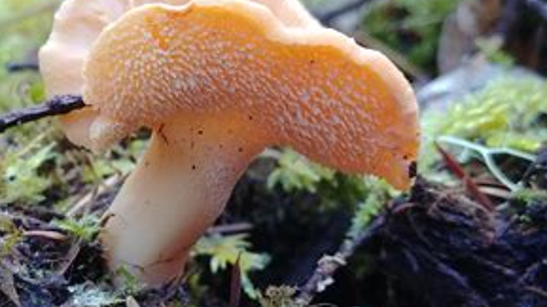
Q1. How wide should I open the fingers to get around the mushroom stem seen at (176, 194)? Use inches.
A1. 0.6 in

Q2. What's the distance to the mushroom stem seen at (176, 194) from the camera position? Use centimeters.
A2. 18.1 cm

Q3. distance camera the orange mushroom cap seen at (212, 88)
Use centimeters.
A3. 16.6 cm

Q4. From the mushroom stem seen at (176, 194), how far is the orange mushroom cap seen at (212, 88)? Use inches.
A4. 0.9 in

